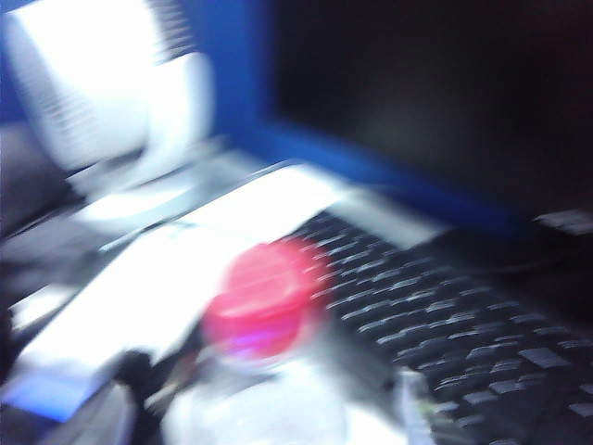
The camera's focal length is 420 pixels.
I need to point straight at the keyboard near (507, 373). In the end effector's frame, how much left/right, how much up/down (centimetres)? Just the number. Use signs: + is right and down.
[15.6, 17.5]
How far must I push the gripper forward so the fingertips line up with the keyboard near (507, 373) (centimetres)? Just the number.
14.7
